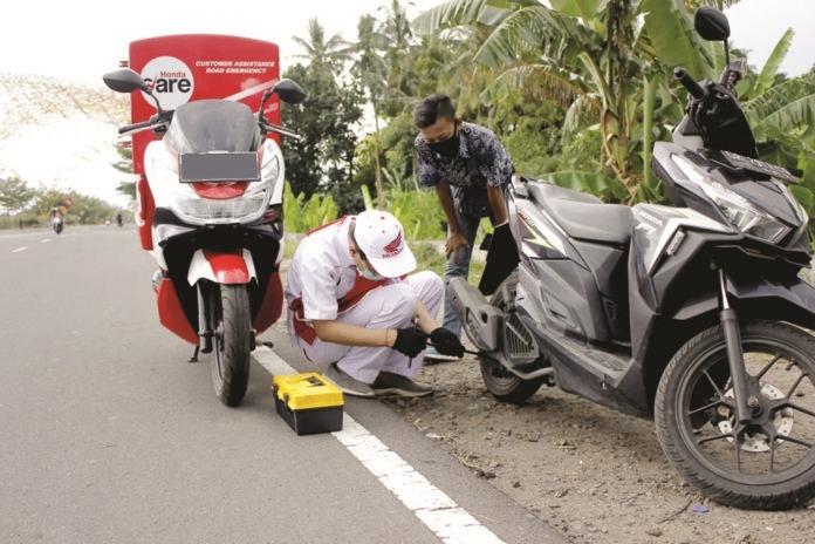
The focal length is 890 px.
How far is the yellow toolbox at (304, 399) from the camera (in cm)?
410.9
